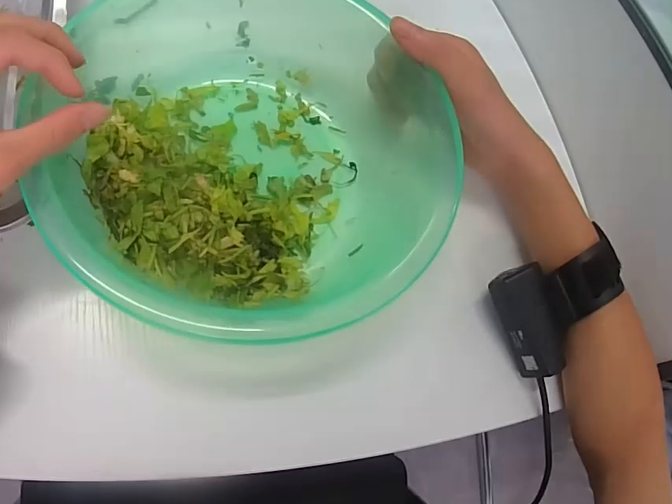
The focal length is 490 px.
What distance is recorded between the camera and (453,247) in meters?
0.315

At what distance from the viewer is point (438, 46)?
0.845 ft

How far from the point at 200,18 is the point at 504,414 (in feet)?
1.170

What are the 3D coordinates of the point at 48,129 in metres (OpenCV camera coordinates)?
(-0.122, -0.056, 0.180)

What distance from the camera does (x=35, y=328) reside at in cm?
22.8

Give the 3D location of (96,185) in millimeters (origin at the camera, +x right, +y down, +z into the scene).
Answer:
(-136, -40, 251)

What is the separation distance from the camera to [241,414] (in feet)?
0.823

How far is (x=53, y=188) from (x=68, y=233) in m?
0.028

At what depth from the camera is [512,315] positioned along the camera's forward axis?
0.954 feet

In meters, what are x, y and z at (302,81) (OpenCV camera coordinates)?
(-0.019, -0.119, 0.326)

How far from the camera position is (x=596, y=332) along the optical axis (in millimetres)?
274

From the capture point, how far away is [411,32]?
0.259m

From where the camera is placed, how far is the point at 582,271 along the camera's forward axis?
0.278 metres

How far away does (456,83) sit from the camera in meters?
0.262
